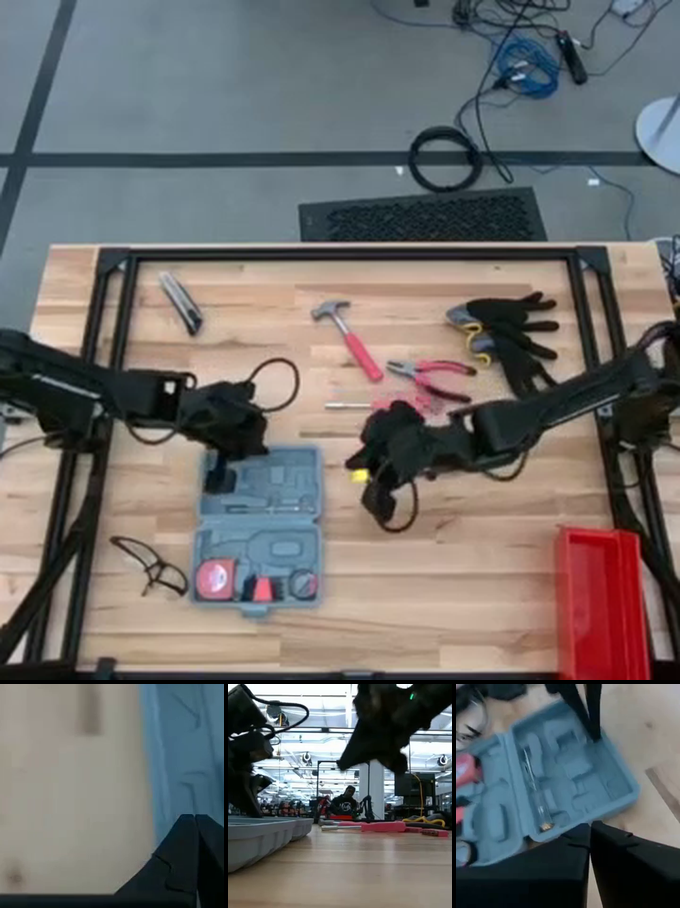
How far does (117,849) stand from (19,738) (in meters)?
0.07

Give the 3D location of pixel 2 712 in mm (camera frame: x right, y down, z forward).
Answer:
(-49, -39, 155)

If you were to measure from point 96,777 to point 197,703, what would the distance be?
0.06 metres

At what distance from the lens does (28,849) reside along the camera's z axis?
0.14 metres

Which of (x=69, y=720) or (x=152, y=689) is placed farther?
(x=69, y=720)

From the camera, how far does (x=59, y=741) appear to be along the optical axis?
14.8 cm

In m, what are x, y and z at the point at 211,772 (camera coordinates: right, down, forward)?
(0.042, -0.010, 0.129)

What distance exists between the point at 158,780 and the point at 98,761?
1.46 inches

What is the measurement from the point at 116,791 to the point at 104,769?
0.01 meters

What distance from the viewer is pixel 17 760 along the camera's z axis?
0.15 meters

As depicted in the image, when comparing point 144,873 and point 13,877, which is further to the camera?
point 13,877

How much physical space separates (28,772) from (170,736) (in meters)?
0.06

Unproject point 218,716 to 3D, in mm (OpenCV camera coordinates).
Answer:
(48, -35, 135)

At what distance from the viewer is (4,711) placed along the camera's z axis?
15.5 centimetres

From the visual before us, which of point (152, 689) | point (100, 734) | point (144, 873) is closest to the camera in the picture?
point (144, 873)

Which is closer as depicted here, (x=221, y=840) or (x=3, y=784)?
(x=221, y=840)

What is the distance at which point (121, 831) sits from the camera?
0.441ft

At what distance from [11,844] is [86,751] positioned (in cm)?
4.9

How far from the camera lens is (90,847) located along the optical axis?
0.443 ft

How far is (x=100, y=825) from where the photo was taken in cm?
13.6

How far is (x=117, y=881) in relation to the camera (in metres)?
0.13

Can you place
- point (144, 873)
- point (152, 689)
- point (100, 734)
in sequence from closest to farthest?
point (144, 873) → point (152, 689) → point (100, 734)

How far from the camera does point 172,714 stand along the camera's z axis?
0.14 metres
